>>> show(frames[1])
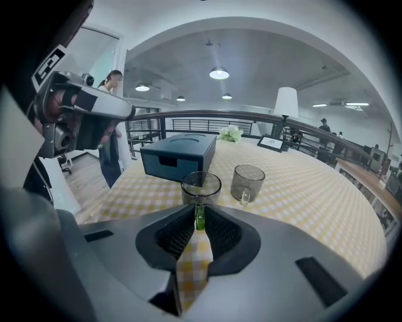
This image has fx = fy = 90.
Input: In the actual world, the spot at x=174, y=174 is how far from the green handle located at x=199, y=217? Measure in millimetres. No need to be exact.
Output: 115 mm or so.
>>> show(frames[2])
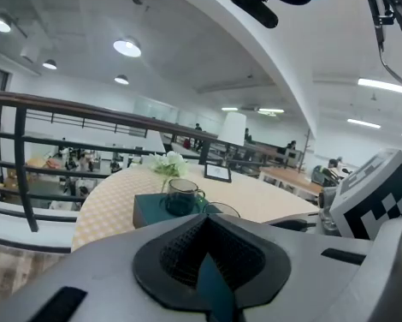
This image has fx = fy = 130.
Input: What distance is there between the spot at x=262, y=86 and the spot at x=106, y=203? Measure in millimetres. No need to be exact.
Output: It comes to 4763 mm.
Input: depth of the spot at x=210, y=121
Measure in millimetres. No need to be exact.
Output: About 5918 mm.
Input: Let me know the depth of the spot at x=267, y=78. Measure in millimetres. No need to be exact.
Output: The depth is 3061 mm.
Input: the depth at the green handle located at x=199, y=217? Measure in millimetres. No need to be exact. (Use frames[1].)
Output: It's roughly 101 mm from the lens.
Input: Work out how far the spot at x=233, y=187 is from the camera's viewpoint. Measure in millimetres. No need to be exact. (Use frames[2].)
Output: About 611 mm.
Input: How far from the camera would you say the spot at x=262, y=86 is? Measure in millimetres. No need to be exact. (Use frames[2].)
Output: 3588 mm, roughly.
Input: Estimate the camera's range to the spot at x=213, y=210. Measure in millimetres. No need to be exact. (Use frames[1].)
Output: I'd say 89 mm.
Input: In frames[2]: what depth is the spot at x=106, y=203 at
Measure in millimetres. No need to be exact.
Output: 261 mm.
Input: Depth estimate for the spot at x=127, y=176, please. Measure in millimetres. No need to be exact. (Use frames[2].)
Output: It's 424 mm away.
